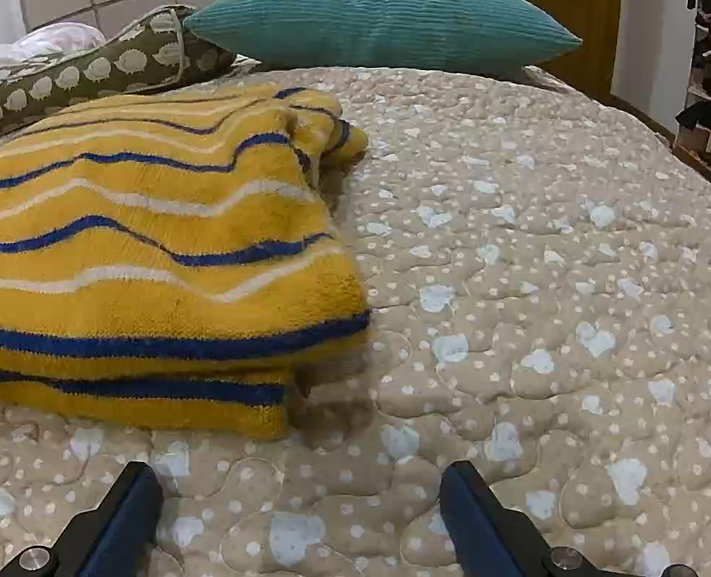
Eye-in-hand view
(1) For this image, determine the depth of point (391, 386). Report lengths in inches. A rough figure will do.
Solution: around 5 inches
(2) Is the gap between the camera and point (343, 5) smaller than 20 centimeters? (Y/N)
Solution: N
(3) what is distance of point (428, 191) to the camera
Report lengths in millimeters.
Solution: around 234 millimeters
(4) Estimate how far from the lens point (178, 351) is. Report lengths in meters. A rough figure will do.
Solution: around 0.10 meters
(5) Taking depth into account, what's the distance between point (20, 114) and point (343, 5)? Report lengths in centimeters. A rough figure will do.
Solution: around 48 centimeters
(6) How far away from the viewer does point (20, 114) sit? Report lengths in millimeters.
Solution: around 482 millimeters
